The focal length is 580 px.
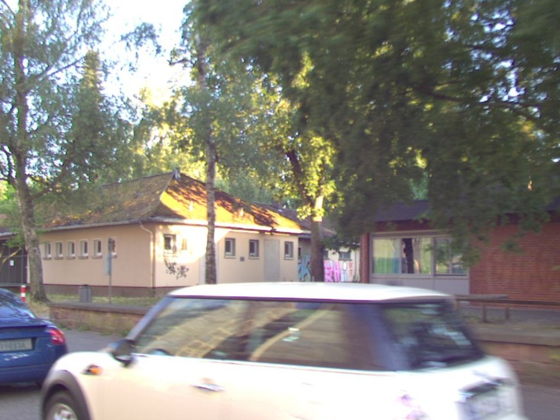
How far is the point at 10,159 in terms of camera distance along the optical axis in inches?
799

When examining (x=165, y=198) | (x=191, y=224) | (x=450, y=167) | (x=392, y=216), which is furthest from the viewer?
(x=165, y=198)

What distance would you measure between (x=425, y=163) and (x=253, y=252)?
619 inches

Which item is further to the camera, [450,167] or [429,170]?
[429,170]

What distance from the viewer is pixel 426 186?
44.3 feet

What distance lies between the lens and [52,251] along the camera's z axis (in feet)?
96.4

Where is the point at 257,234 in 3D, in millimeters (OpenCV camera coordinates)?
(-1079, 1185, 28255)

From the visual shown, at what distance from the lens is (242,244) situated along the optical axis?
2744cm

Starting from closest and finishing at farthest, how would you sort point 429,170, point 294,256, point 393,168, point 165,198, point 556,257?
point 393,168
point 429,170
point 556,257
point 165,198
point 294,256

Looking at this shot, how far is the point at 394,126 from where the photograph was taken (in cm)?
837

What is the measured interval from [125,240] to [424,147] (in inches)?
638

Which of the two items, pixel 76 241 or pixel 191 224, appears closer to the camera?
pixel 191 224

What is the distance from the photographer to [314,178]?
26094 millimetres

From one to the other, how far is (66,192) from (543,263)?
15849mm

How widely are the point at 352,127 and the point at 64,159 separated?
10.9 m

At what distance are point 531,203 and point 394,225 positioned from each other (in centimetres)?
658

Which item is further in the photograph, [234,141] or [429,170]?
[234,141]

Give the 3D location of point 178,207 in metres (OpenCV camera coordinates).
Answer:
(-4.52, -0.10, 25.74)

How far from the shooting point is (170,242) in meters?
24.4

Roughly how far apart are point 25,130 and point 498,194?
12.6 meters

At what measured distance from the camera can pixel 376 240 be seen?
23.8 meters

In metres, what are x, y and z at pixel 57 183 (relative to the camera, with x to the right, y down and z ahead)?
(-6.95, -0.80, 18.06)

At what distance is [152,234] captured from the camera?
78.3 ft
